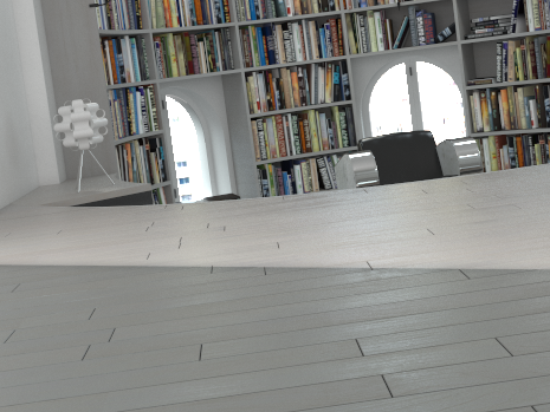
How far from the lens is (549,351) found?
1895 mm

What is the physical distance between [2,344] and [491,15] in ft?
22.6

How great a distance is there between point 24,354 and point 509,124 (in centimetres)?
663

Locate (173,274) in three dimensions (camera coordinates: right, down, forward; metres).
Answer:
(-0.30, 0.20, 3.11)

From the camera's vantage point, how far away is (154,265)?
331 cm

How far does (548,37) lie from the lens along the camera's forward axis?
8082 mm

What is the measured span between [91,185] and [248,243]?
3.02 meters

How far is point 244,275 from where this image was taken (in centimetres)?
295

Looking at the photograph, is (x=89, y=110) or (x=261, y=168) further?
(x=261, y=168)

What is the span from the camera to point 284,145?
28.6 feet

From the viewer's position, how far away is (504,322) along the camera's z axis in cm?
212

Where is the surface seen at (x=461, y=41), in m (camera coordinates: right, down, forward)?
(1.53, -1.35, 8.52)

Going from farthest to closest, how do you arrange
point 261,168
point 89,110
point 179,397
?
point 261,168, point 89,110, point 179,397

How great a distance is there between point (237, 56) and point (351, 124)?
45.3 inches

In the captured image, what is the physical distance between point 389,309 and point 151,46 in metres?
5.78

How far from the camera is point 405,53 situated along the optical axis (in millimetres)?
9036

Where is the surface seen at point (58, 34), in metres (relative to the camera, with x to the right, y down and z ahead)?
(-1.43, -1.14, 6.91)

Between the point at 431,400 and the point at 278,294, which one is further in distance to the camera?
the point at 278,294

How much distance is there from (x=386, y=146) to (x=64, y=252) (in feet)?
11.8

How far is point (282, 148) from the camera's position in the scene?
28.6ft

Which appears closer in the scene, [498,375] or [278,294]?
[498,375]

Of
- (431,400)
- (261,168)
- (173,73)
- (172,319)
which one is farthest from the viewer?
(261,168)

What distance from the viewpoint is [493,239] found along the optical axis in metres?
3.00
